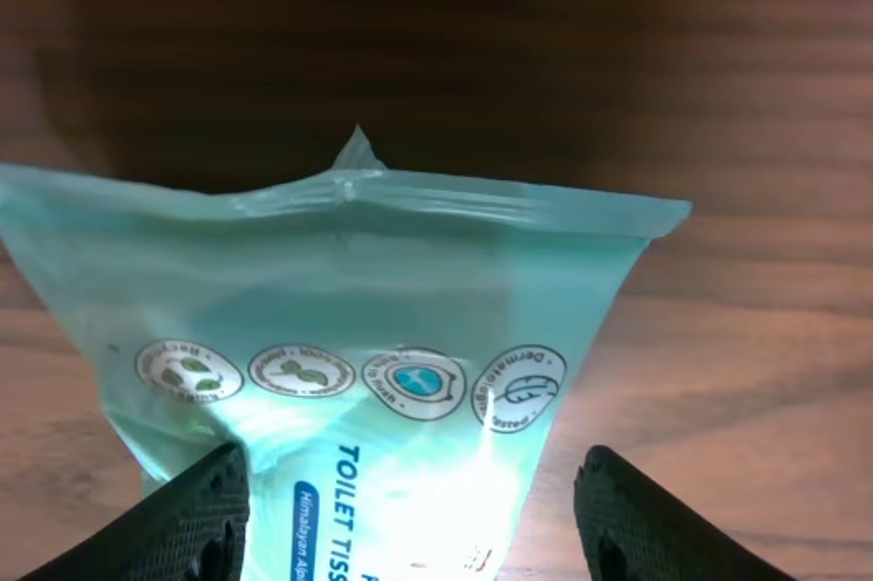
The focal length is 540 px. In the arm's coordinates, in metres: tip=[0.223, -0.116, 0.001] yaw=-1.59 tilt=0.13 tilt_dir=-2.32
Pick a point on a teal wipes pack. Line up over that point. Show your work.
Teal wipes pack: at (345, 316)
Spot straight below the gripper: (407, 473)
Gap right in the image ≈ -0.009 m
Gap up in the image ≈ 0.036 m
Image right, in the arm's axes = (cos(yaw), sin(yaw)) = (cos(-1.59), sin(-1.59)) = (-0.019, -1.000)
Image up, in the arm's axes = (-sin(yaw), cos(yaw)) = (1.000, -0.019)
Move = gap right × image right + gap up × image up = -0.009 × (-0.019, -1.000) + 0.036 × (1.000, -0.019) = (0.036, 0.008) m
New position = tip + move = (0.223, -0.116) + (0.036, 0.008) = (0.259, -0.108) m
Distance to move = √(0.036² + 0.008²) = 0.037 m
Lined up already (within 0.02 m)? 0.037 ≥ 0.02, so no
